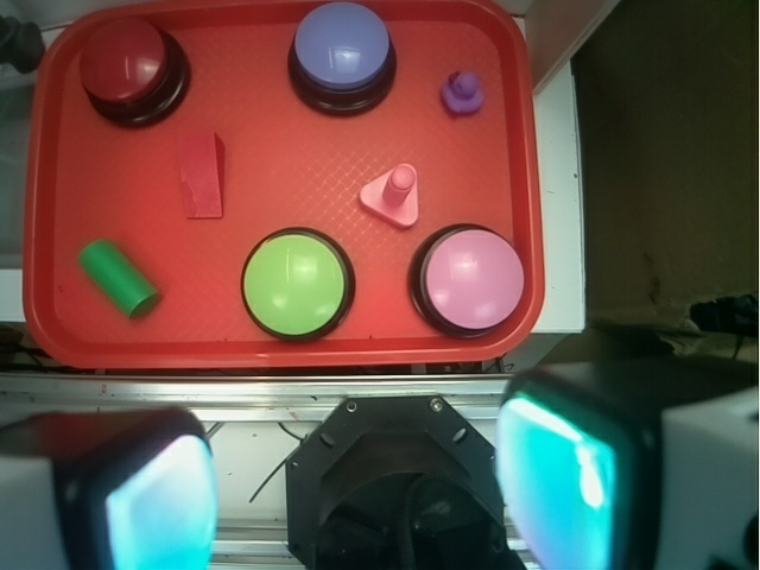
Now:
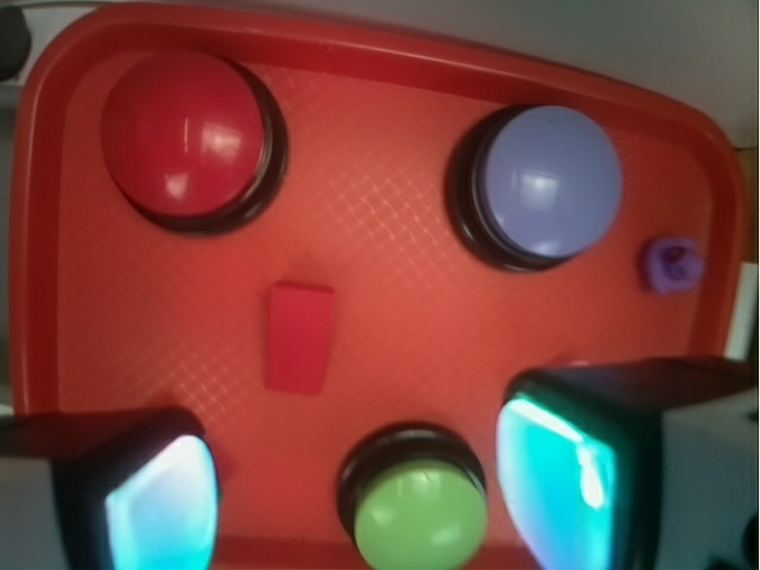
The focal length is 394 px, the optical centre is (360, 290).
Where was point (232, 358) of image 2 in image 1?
[163, 201]
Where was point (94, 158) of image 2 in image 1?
[79, 98]
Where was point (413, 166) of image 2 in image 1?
[267, 66]
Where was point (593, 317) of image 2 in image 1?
[415, 141]
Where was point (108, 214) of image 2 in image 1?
[87, 126]
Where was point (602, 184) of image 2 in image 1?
[372, 35]
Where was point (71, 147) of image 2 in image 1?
[67, 95]
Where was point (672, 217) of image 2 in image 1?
[463, 67]
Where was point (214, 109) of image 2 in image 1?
[137, 41]
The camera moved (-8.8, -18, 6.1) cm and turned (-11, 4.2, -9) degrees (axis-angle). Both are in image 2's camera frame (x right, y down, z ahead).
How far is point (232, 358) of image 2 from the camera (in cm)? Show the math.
Same point in image 1: (163, 201)
Lens distortion: small
Corrected for the turn = (163, 201) rotated by (11, -4.2, 9) degrees = (134, 75)
Shift in y = 75 - 358 = -283 px
Pixels from centre = 75 - 290 = -215 px
Depth = (focal length * move down - pixels from centre * move ahead) / shift = (394 * (-18) - (-215) * 6.1) / (-283) = (-7092 - (-1311.5)) / (-283) = -5780.5 / (-283) = 20.4 cm
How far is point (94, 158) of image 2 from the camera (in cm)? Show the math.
Same point in image 1: (79, 98)
Lens distortion: too large to triangulate
Depth by eye ~ 18.1 cm
